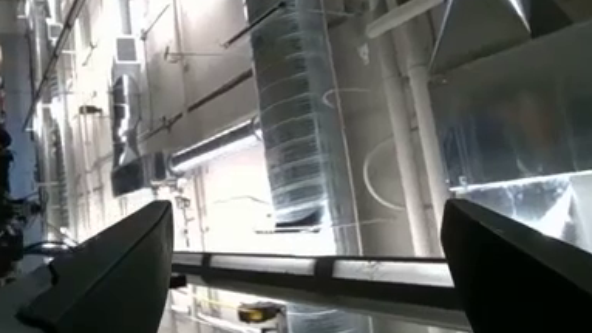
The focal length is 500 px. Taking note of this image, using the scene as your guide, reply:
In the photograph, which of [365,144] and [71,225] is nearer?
[365,144]

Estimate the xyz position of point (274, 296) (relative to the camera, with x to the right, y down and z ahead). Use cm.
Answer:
(-9.7, 56.6, 222.0)

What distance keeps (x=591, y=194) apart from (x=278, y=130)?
1678mm

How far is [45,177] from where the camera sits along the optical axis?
16.674 feet

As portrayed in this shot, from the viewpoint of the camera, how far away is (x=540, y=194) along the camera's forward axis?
1.565 m

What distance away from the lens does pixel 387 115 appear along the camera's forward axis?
256.0 cm

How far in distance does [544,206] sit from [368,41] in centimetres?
136.7

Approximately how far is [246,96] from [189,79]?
0.883 metres

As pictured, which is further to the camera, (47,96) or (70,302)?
(47,96)

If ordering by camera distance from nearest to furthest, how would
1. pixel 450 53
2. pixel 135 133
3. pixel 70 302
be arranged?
pixel 70 302, pixel 450 53, pixel 135 133

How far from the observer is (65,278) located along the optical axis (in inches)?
2.70

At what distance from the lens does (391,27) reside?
242.7 cm

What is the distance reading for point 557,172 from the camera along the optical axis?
1441 mm

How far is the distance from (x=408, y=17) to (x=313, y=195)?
39.74 inches

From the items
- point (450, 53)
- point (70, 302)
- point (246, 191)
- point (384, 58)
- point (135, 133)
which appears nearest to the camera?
point (70, 302)

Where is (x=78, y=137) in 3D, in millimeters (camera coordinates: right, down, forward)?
(-2363, -317, 5302)

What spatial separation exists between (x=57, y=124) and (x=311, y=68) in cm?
359.5

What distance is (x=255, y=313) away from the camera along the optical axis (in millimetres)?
3222

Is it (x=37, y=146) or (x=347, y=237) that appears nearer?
(x=347, y=237)

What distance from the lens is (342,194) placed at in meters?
2.670

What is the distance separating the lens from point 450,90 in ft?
5.461

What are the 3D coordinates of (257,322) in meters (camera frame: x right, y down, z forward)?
(-0.252, 1.002, 3.269)

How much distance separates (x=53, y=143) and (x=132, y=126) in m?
0.990
